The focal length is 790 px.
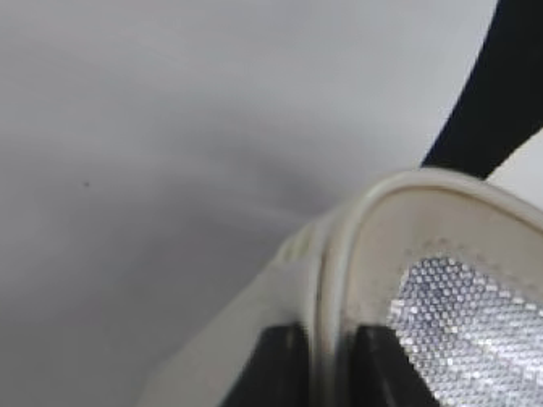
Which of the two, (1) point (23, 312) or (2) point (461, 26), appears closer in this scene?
(1) point (23, 312)

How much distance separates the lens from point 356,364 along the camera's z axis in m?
0.106

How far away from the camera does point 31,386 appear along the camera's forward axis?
25.0cm

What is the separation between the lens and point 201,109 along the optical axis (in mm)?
294

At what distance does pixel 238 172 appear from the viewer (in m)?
0.291

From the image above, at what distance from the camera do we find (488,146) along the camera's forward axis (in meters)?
0.203

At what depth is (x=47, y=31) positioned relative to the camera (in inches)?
11.25

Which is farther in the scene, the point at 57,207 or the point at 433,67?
the point at 433,67

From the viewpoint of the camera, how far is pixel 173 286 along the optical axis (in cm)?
27.1

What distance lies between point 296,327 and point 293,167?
18.3 cm

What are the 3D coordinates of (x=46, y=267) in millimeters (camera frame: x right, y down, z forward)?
(-72, 20, 261)

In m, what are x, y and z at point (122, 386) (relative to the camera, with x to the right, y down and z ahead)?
(-0.047, 0.058, 0.257)

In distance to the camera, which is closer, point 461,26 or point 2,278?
point 2,278

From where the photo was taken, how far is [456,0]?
343mm

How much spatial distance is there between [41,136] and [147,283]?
0.203 ft

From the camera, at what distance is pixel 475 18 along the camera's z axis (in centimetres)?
34.3

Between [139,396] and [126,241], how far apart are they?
0.166 ft

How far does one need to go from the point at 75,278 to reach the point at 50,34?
3.49 inches

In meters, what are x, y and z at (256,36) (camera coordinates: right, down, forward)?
(-0.006, -0.066, 0.310)

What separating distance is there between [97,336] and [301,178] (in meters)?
0.092

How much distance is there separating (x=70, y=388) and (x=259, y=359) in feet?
0.535
